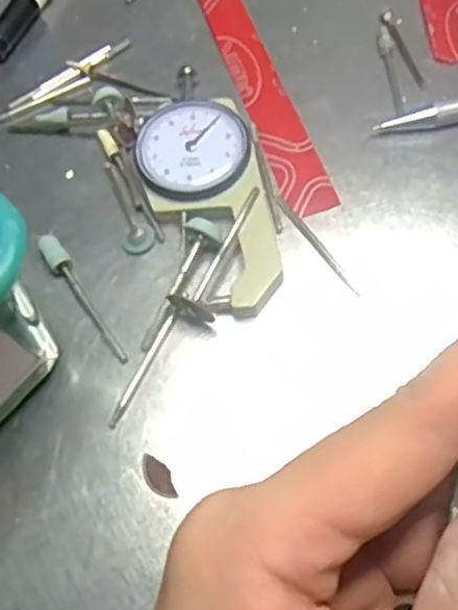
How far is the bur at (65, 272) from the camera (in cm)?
20.8
